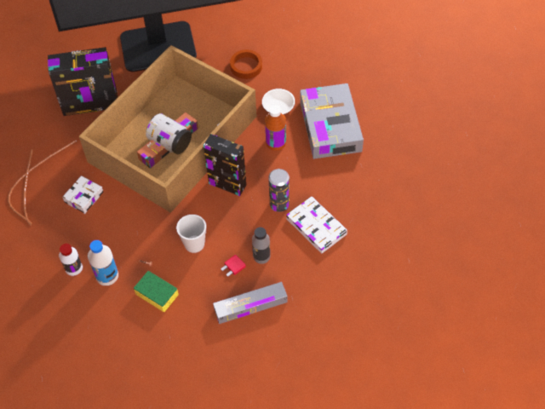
Camera distance of the bottle at pixel [102, 263], in metres? Leave out the unit.
2.21
Is the plug at pixel [233, 265] nearer than 3 m to the camera or not?
Yes.
How far apart are the cup at pixel [192, 232] and the surface at [382, 161] in real space, point to point, in metres? Leave out the unit.
0.57
Tell me the distance from the viewpoint to the cup at pixel [192, 232]. Answer in metres. Leave out the unit.
2.36
